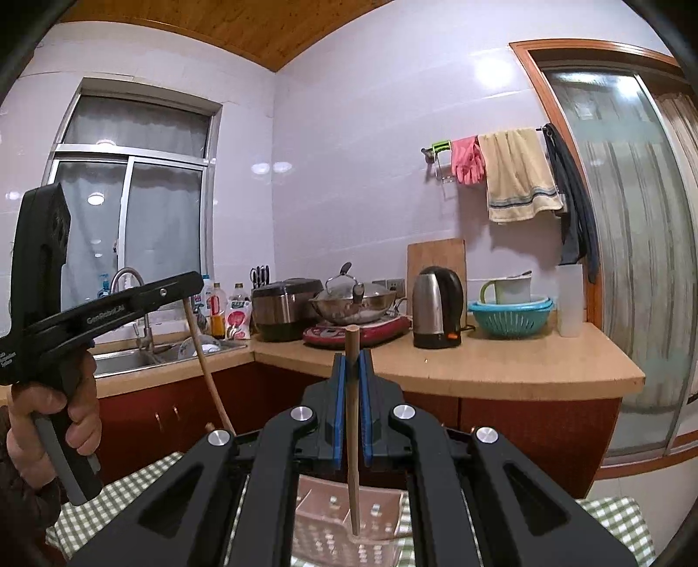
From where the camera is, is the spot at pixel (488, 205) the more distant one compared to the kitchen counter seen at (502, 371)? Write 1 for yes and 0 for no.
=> 1
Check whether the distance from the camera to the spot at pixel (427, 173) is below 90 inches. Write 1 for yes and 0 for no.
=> 1
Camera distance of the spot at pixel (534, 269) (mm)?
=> The spot at pixel (534, 269) sits about 828 millimetres away.
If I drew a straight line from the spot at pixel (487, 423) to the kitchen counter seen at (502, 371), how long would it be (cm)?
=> 11 centimetres
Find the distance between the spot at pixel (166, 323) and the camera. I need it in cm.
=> 113 centimetres, roughly.
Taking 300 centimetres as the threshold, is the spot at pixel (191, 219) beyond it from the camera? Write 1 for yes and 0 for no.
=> 0
